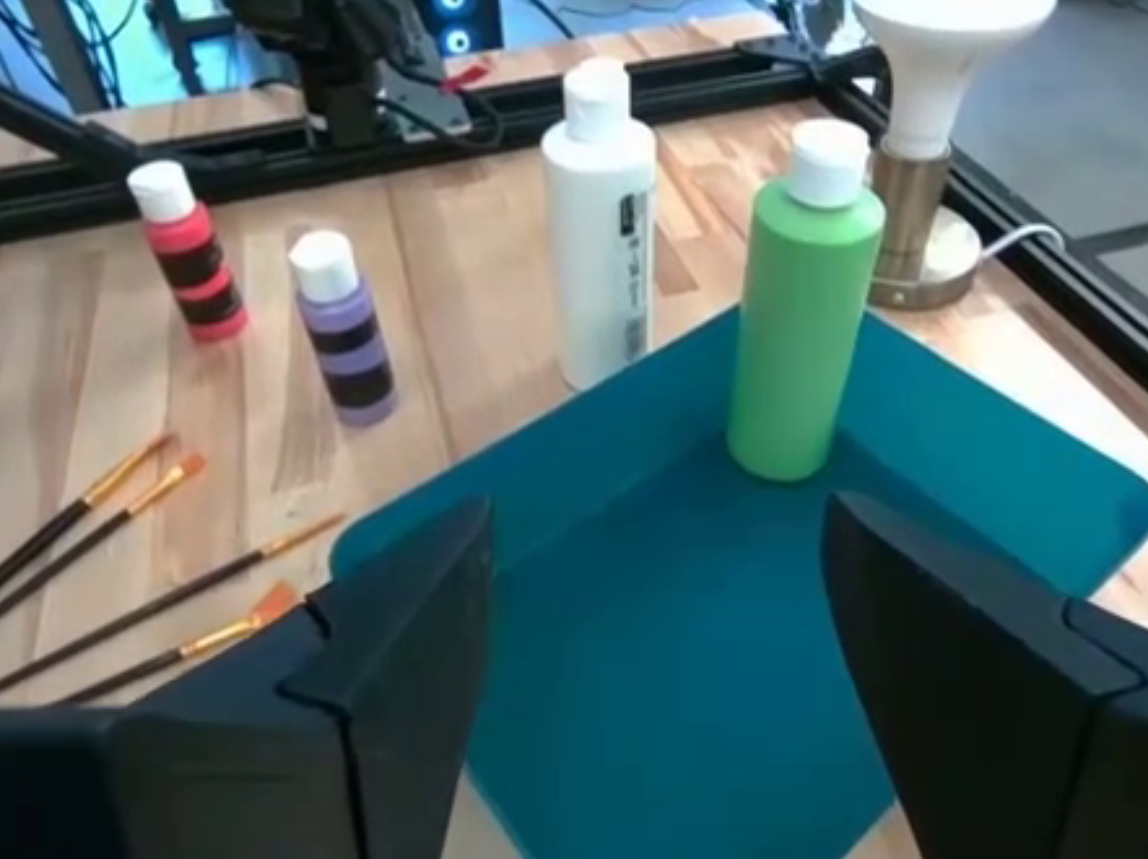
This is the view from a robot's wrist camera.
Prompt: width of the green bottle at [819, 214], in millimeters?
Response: Roughly 48 millimeters

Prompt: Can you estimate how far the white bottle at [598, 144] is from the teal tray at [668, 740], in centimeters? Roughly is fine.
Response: Roughly 24 centimeters

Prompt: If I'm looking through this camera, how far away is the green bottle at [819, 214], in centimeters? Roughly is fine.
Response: Roughly 31 centimeters

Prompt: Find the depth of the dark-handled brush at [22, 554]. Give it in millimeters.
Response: Roughly 375 millimeters

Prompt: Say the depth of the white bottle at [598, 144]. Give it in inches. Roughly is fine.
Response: Roughly 14 inches

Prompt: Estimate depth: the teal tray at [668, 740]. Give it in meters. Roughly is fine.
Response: Roughly 0.31 meters

